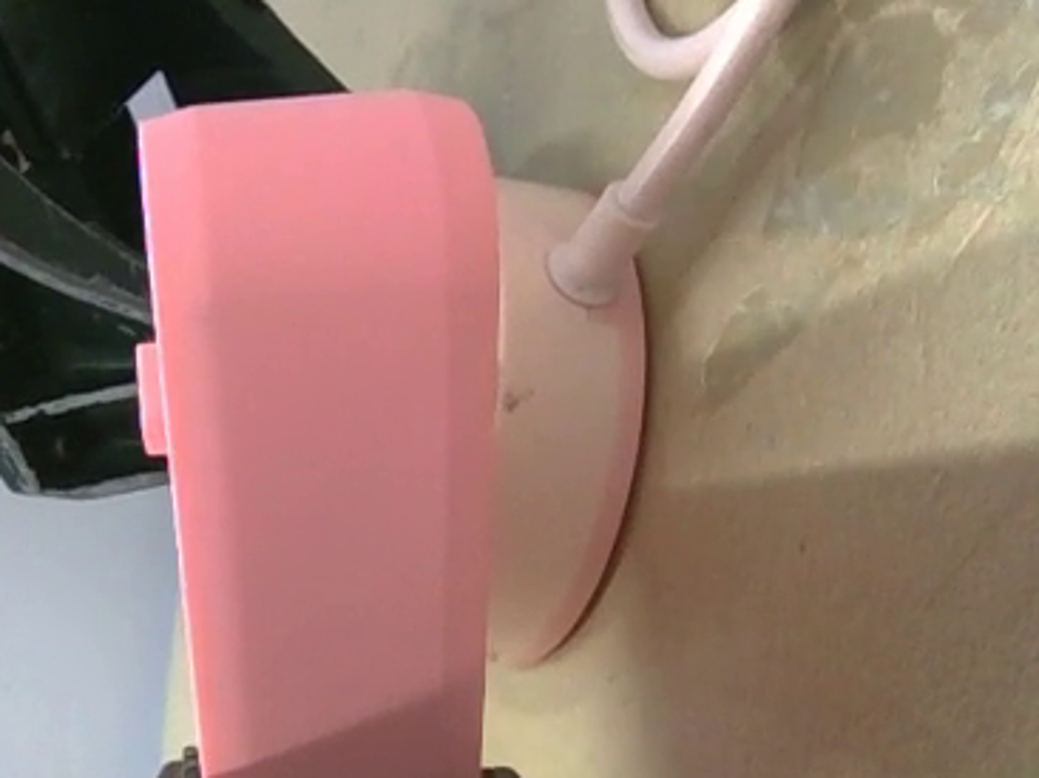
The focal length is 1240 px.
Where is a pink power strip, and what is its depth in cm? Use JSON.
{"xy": [316, 367], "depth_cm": 10.1}
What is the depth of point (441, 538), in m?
0.109
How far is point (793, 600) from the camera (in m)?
0.177
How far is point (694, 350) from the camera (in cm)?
20.8
